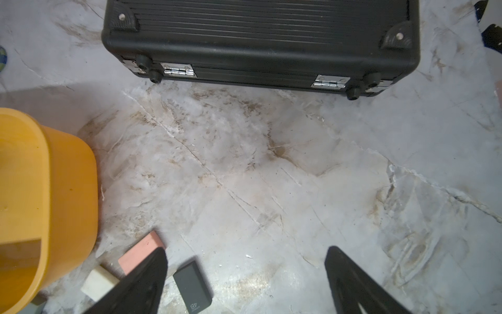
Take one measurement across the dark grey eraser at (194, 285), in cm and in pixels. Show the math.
Physical size ≈ 2.8 cm
Endpoints: (180, 292), (205, 281)
Size in pixels = √((205 − 180)² + (292 − 281)²) = 27 px
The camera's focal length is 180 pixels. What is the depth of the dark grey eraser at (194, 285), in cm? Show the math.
Depth = focal length × physical size ÷ size in pixels = 180 × 2.8 ÷ 27 = 18.7 cm
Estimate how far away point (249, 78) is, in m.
0.193
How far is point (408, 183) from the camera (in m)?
0.204
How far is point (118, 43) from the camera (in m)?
0.164
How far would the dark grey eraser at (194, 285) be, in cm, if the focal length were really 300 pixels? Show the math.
Depth = focal length × physical size ÷ size in pixels = 300 × 2.8 ÷ 27 = 31.1 cm
